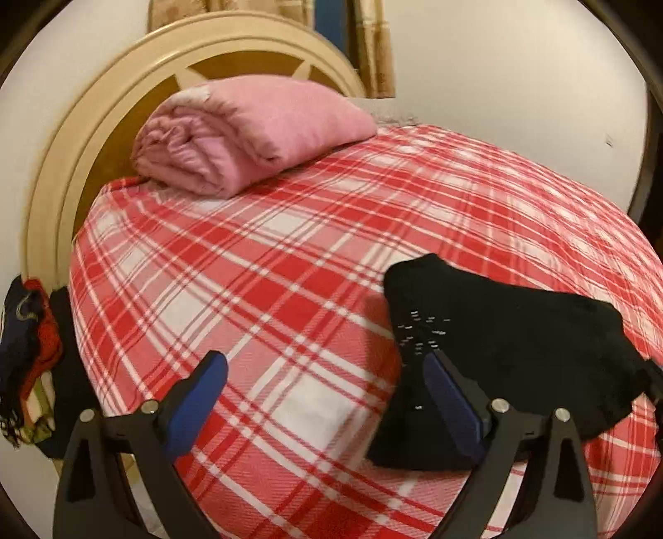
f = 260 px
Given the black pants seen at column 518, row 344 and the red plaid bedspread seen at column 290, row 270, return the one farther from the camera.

The red plaid bedspread, I'd say.

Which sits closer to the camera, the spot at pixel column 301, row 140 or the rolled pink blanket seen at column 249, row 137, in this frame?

Pretty sure it's the rolled pink blanket seen at column 249, row 137.

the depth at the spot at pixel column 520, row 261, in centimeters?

Estimated at 26.4 cm.

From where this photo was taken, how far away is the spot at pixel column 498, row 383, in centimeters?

12.8 cm from the camera.

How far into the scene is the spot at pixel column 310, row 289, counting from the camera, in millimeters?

238 mm, roughly.

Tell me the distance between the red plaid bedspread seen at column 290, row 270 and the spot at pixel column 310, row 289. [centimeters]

It comes to 3.4 cm.

